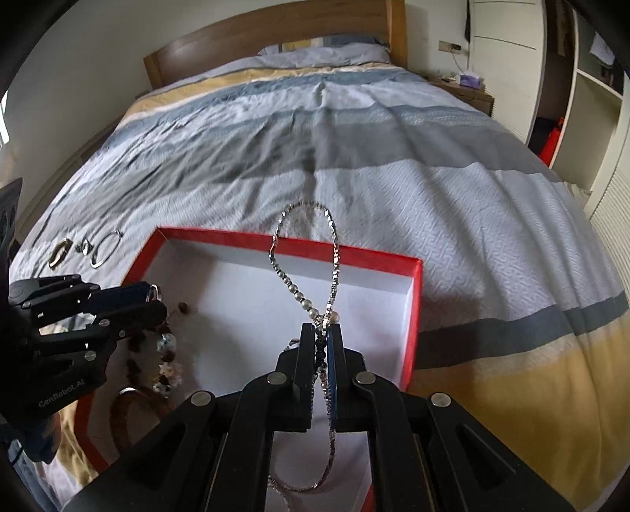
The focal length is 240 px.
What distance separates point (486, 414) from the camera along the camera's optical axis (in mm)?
90

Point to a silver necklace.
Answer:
[305,252]

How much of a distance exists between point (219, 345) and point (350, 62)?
1358 millimetres

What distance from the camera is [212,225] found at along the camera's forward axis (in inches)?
8.40

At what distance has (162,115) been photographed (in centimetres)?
78.4

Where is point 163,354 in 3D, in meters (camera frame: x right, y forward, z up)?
(-0.111, 0.138, -0.061)

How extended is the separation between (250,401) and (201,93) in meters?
1.377

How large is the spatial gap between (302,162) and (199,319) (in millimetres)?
201

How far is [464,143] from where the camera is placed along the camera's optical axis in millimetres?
261

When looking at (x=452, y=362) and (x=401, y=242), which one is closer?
(x=452, y=362)

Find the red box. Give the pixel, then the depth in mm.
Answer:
(414, 315), 108 mm

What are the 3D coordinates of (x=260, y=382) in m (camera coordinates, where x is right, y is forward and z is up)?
(-0.020, 0.074, -0.038)

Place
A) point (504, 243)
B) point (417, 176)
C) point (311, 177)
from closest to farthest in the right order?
point (504, 243) → point (417, 176) → point (311, 177)

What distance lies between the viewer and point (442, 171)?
0.221 meters

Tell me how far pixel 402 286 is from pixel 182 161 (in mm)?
401

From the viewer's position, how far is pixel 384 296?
0.149 metres

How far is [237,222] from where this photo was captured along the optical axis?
0.208 m

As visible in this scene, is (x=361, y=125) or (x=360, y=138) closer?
(x=360, y=138)

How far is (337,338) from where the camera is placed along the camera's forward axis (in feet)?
0.333
